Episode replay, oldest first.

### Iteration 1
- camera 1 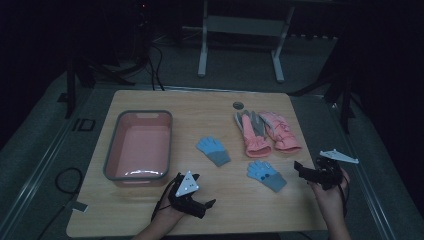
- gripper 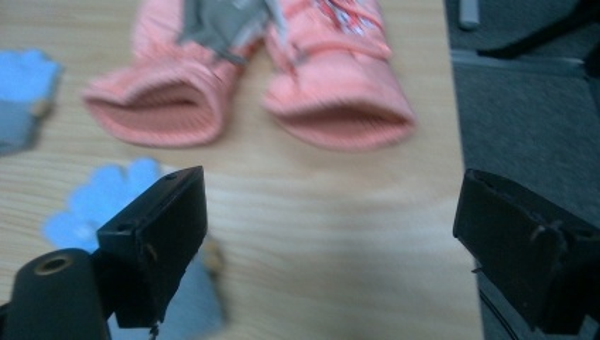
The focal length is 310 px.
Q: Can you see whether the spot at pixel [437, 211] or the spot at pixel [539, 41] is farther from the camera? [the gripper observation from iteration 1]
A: the spot at pixel [539, 41]
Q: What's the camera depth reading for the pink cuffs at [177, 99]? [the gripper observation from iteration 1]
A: approx. 20.2 cm

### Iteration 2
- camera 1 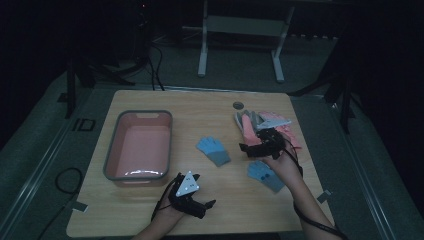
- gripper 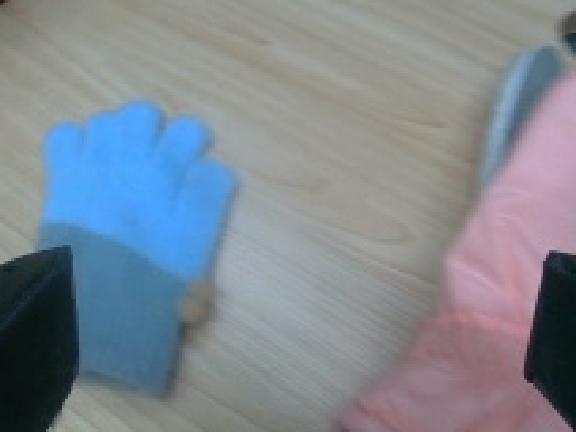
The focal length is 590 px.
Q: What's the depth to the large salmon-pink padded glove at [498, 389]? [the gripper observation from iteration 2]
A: approx. 17.1 cm
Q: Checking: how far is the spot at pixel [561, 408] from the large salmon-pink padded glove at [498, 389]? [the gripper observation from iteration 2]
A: approx. 8.6 cm
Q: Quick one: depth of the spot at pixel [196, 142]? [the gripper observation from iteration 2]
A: approx. 26.6 cm
